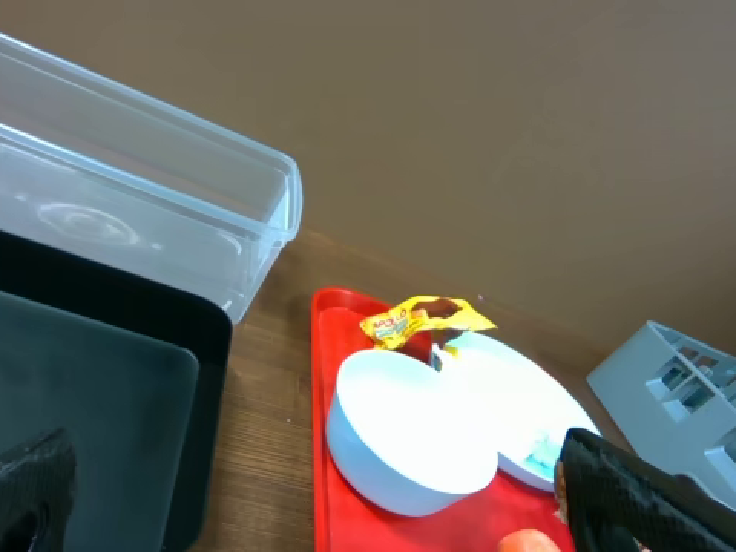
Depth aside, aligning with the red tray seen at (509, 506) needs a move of 0.138 meters to the right and 0.236 meters down.
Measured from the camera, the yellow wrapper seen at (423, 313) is 0.436 meters away.
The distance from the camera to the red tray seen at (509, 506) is 0.361 meters.
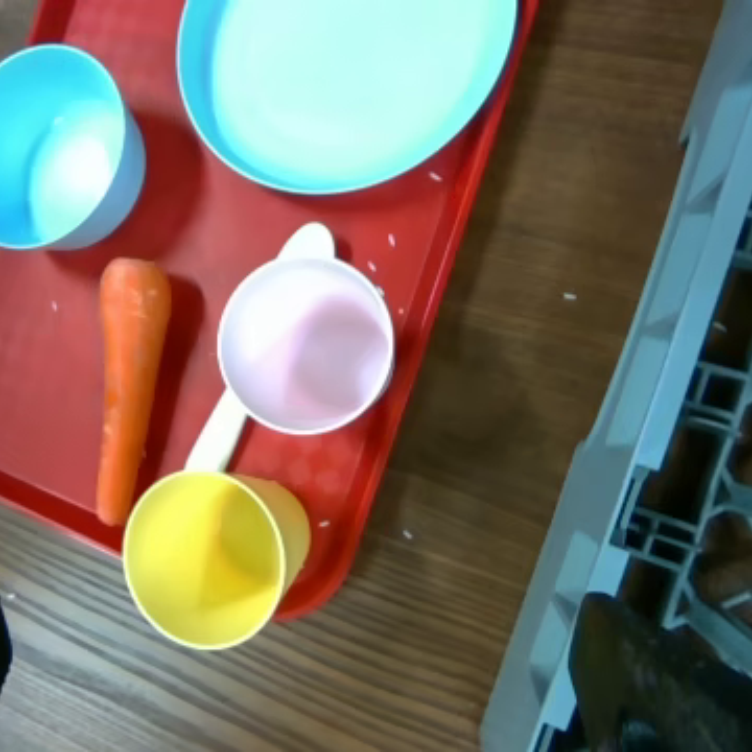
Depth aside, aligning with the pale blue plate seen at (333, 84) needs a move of 0.026 meters to the right and 0.062 meters up.
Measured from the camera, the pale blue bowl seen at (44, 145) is 0.431 meters away.
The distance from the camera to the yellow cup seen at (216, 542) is 0.355 meters.
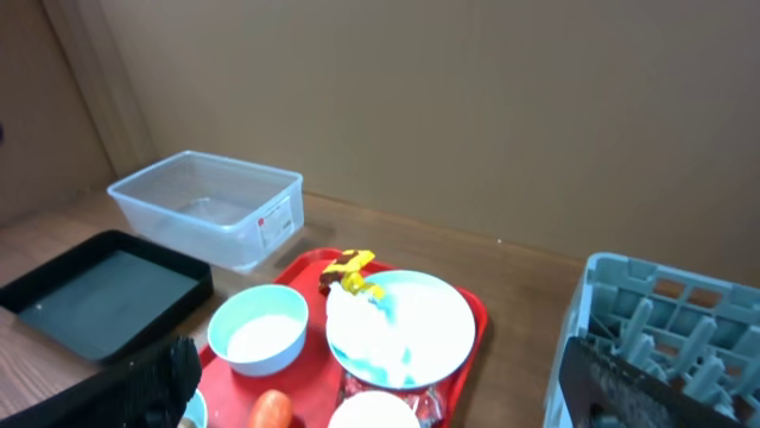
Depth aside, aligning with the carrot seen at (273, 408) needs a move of 0.102 meters to the left and 0.260 meters down.
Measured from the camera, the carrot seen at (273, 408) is 0.378 meters away.
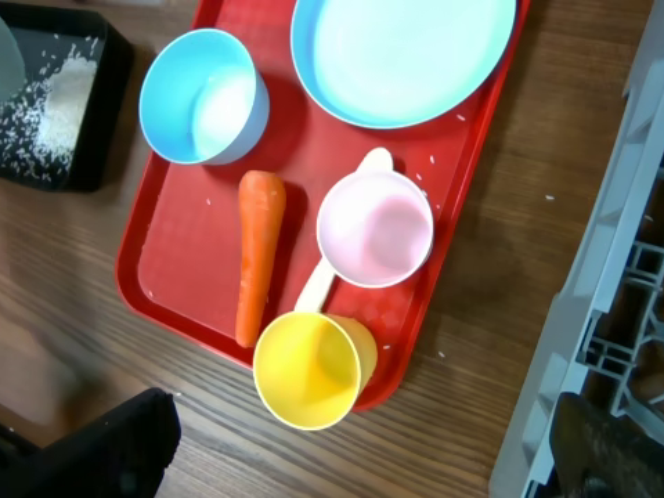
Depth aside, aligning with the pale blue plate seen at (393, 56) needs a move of 0.026 meters to the right and 0.062 meters up.
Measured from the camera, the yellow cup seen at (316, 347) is 0.352 meters away.
